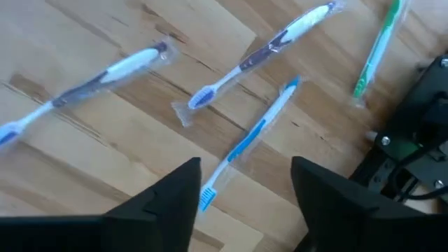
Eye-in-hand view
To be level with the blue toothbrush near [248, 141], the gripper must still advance 13.7 centimeters.
